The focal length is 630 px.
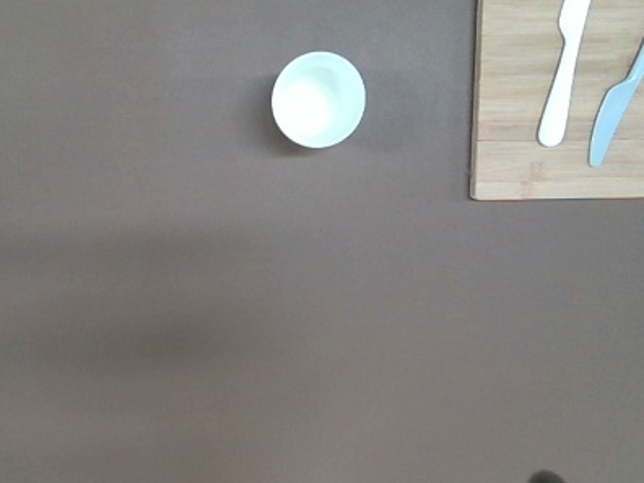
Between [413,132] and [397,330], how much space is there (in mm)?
194

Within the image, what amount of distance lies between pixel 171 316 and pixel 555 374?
0.391 metres

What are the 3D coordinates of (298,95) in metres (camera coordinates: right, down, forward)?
(-0.022, -0.128, 0.560)

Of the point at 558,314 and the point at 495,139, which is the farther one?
the point at 558,314

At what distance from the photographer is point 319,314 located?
0.628 meters

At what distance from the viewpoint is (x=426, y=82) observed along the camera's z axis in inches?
23.80

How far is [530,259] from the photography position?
0.637 metres

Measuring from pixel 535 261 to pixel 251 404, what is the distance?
12.43 inches

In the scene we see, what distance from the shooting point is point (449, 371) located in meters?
0.647

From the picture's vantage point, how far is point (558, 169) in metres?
0.617

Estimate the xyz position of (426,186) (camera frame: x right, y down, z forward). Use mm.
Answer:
(98, -52, 619)

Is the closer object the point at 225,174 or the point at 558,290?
the point at 225,174

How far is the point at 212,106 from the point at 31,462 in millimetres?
415

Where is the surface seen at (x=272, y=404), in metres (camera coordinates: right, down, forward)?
(-0.051, 0.167, 0.637)

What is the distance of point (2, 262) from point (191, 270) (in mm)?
189

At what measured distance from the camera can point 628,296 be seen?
2.136 ft

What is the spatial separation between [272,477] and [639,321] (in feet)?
1.321

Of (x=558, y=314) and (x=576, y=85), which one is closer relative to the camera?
(x=576, y=85)

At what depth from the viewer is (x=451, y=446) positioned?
0.660m

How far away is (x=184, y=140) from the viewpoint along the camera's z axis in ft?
1.944

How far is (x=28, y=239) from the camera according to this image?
59.3 cm
